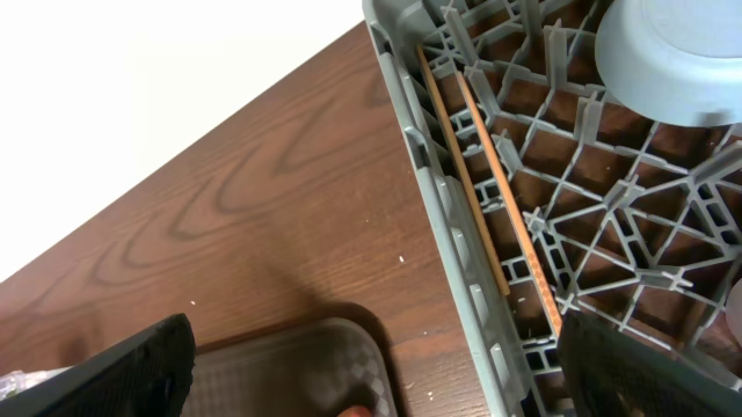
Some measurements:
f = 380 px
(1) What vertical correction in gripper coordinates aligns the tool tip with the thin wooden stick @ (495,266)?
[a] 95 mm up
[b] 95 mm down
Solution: [b] 95 mm down
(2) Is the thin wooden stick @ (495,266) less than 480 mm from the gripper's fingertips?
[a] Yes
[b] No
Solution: [a] Yes
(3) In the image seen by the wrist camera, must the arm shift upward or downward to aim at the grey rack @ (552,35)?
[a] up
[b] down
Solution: [a] up
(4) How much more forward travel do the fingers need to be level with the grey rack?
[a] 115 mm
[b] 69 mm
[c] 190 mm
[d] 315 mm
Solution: [c] 190 mm
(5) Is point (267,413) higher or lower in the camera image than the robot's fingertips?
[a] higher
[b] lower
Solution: [b] lower
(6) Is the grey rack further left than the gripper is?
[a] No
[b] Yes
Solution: [a] No
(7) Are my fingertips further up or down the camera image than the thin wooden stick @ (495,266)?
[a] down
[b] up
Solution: [a] down
